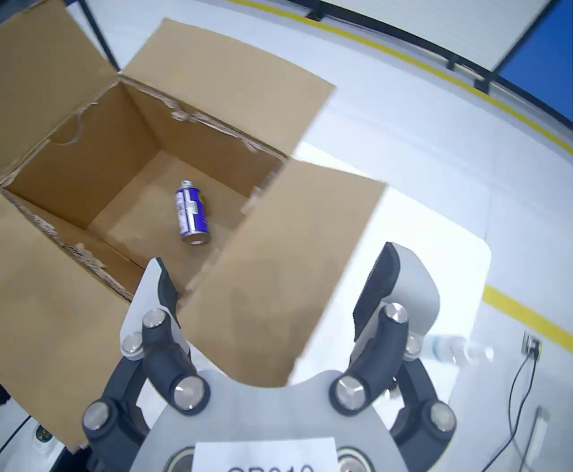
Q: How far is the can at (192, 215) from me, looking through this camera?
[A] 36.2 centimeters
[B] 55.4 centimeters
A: A
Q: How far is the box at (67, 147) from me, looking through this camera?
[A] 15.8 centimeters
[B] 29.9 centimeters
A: B
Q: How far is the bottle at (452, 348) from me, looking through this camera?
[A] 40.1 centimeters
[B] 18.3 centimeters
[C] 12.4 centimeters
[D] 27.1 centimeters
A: D
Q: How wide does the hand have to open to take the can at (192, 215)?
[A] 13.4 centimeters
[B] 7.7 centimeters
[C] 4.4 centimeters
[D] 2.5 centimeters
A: C
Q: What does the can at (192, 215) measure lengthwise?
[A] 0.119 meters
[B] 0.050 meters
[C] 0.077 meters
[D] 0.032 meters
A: A
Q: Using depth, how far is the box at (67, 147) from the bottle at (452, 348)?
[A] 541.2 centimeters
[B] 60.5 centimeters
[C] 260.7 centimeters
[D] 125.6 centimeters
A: B
